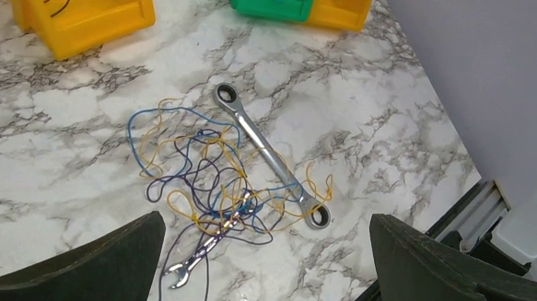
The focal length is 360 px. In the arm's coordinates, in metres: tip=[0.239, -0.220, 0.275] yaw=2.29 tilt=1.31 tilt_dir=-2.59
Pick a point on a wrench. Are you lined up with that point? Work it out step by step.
Wrench: at (225, 96)
Spot straight below the gripper: (139, 282)
Gap right in the image ≈ 0.071 m
Gap up in the image ≈ 0.238 m
Image right, in the arm's axes = (cos(yaw), sin(yaw)) = (cos(2.29), sin(2.29)) = (-0.659, 0.752)
Image up, in the arm's axes = (-sin(yaw), cos(yaw)) = (-0.752, -0.659)
Move = gap right × image right + gap up × image up = 0.071 × (-0.659, 0.752) + 0.238 × (-0.752, -0.659) = (-0.226, -0.103) m
New position = tip + move = (0.239, -0.220) + (-0.226, -0.103) = (0.013, -0.323) m
Distance to move = √((-0.226)² + (-0.103)²) = 0.248 m
Lined up (within 0.02 m)? 0.248 ≥ 0.02, so no
